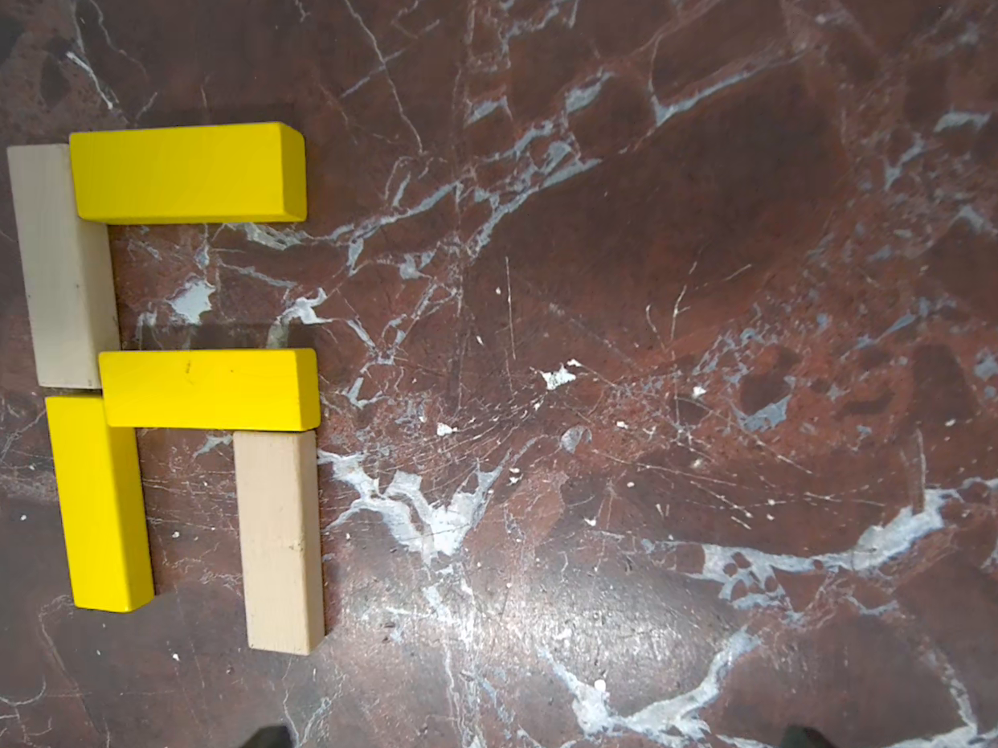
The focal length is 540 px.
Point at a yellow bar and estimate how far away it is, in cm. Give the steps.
Location: (166, 388)
Endpoints: (208, 351), (209, 429)
Apparent span = sqrt((209 - 208)^2 + (429 - 351)^2) = 78 px
True span ≈ 3.0 cm
Depth = focal length * true span / apparent span = 540 * 3.0 / 78 = 20.8 cm
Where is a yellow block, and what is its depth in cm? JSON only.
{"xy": [193, 173], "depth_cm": 20.3}
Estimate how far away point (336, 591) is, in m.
0.241
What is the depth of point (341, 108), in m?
0.205
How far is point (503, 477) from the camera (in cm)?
21.8
